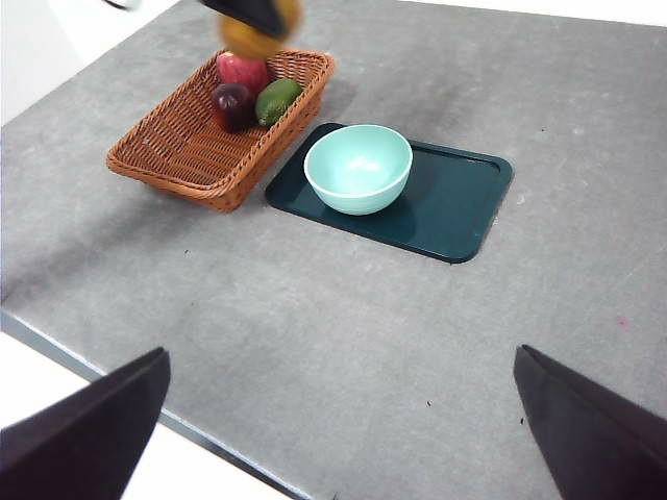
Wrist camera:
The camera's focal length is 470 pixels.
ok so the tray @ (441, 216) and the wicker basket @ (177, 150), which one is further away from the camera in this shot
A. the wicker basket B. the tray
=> A
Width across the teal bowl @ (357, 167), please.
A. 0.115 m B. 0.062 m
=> A
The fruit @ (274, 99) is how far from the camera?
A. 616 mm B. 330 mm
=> A
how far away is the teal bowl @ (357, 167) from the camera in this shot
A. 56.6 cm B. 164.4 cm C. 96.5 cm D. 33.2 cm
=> A
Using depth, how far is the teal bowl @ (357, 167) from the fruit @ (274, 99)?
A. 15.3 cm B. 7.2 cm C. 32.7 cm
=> A
